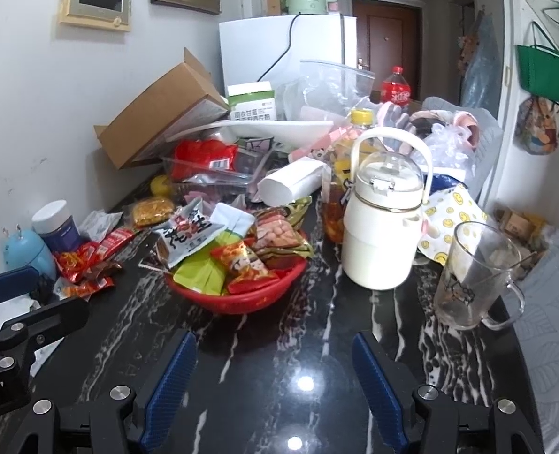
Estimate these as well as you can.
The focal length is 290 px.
[request] Estimate depth: the red basket.
[reply] Approximately 10.9 in.
